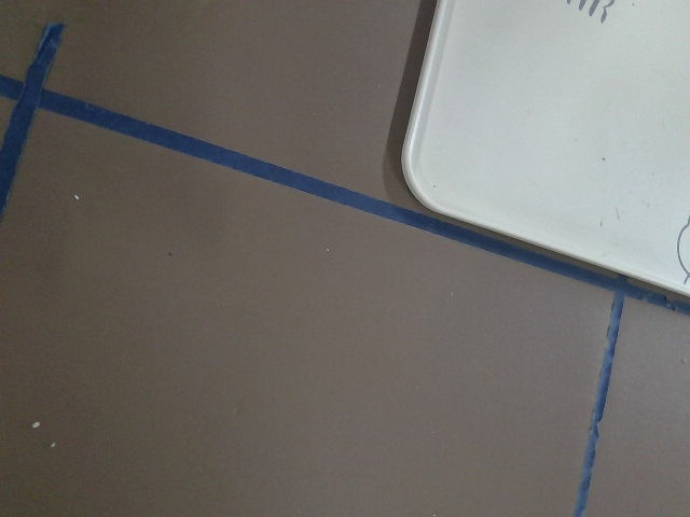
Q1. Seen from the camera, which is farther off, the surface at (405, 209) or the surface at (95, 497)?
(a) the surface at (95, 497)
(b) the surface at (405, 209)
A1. (b) the surface at (405, 209)

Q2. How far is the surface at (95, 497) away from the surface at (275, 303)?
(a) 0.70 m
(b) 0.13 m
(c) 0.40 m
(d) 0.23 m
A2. (b) 0.13 m

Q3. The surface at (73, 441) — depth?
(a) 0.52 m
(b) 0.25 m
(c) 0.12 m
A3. (b) 0.25 m

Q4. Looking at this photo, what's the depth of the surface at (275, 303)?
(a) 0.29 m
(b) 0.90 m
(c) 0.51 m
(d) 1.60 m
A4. (a) 0.29 m

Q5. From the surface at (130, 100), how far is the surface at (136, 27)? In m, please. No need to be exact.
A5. 0.04 m

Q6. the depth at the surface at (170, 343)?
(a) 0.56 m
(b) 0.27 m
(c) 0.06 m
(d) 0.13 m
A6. (b) 0.27 m

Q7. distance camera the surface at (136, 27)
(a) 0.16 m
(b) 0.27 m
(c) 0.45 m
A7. (b) 0.27 m

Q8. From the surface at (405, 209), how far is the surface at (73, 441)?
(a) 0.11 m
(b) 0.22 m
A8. (b) 0.22 m

